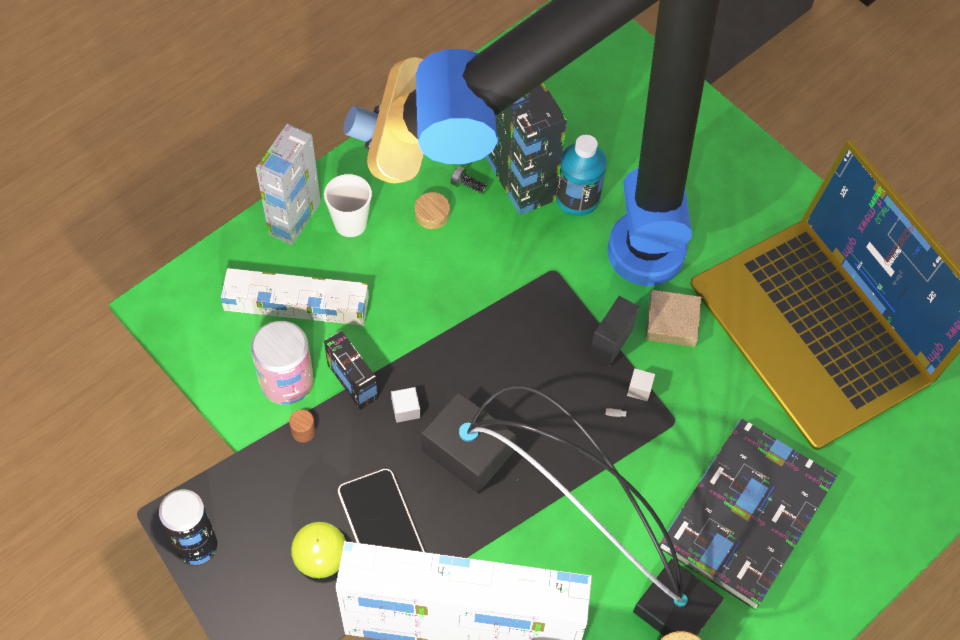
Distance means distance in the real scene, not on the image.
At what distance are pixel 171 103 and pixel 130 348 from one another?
56.5 cm

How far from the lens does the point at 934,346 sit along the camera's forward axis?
1.909 meters

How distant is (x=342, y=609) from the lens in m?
1.667

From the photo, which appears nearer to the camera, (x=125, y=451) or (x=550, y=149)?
(x=550, y=149)

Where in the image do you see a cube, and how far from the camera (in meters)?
(641,384), 1.906 meters

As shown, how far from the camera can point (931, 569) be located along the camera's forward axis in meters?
2.470

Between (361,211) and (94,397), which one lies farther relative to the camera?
(94,397)

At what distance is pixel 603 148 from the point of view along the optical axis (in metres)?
2.126

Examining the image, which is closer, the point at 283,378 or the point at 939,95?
the point at 283,378

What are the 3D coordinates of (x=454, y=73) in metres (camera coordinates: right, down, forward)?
(-0.027, -0.262, 1.502)

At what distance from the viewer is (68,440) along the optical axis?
8.328 feet

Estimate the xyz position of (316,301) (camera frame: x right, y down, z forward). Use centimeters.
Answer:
(-22.5, -2.5, 194.3)

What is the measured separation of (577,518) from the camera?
1.846m

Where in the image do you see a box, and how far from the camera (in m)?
(529, 149), 1.921 m

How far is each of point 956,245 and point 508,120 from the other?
1.244 m

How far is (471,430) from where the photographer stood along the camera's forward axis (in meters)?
1.784

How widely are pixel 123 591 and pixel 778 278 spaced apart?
122.5cm

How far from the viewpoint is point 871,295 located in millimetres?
1985

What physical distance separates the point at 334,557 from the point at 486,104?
2.005 feet
